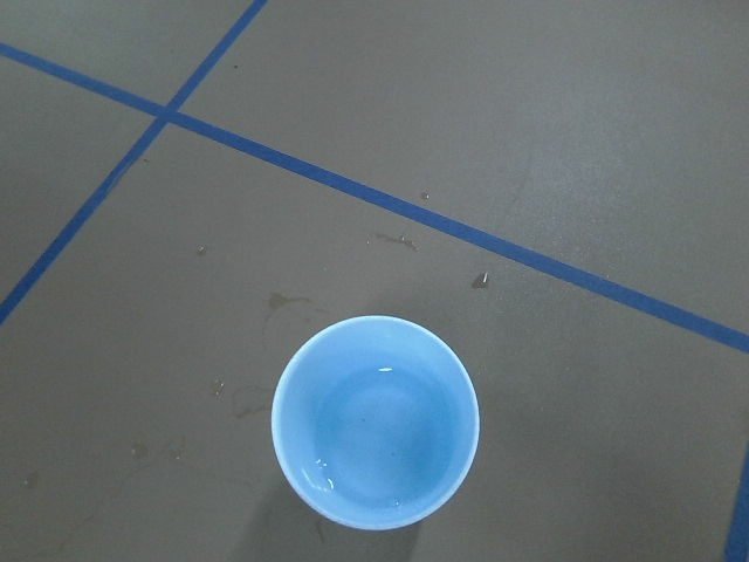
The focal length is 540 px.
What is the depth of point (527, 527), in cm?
25.3
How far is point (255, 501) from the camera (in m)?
0.266
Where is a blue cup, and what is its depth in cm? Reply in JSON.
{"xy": [376, 415], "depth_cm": 27.0}
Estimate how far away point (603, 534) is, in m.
0.250
